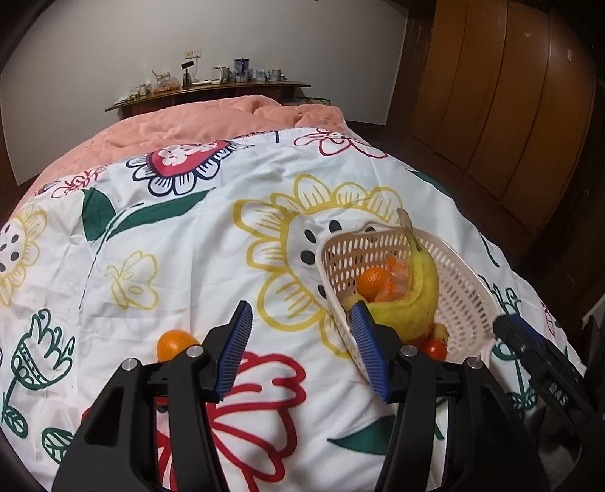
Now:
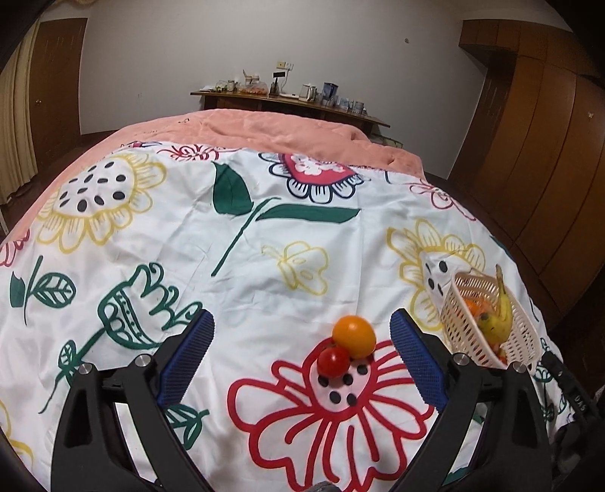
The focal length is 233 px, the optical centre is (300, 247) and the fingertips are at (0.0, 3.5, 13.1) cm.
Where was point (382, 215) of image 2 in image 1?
[234, 187]
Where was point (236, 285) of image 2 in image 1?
[83, 316]
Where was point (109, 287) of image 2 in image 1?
[17, 341]
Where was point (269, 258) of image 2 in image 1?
[109, 279]
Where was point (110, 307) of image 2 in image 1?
[17, 359]
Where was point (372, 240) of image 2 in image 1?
[212, 223]
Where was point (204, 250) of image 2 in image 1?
[75, 283]
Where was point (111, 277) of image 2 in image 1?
[18, 332]
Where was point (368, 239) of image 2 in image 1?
[206, 224]
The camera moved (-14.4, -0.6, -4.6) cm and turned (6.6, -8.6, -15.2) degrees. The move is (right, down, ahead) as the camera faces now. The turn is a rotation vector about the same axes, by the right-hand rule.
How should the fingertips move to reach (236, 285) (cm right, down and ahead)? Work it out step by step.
Match in image 1: (83, 316)
Lens distortion: too large to triangulate
Depth by eye ≈ 22.6 cm
Right of the camera ≈ -6.4 cm
Down from the camera ≈ 3.8 cm
From the fingertips = (right, down, depth) - fingertips = (-6.4, 3.8, 22.6) - (0.0, 3.5, 13.1) = (-6.4, 0.3, 9.5) cm
Would the fingertips close on that exact spot? no
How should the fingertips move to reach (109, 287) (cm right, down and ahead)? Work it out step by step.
Match in image 1: (17, 341)
Lens distortion: too large to triangulate
Depth by eye ≈ 17.0 cm
Right of the camera ≈ -18.8 cm
Down from the camera ≈ 3.9 cm
From the fingertips = (right, down, depth) - fingertips = (-18.8, 3.9, 17.0) - (0.0, 3.5, 13.1) = (-18.8, 0.4, 3.9) cm
Would the fingertips close on that exact spot? no
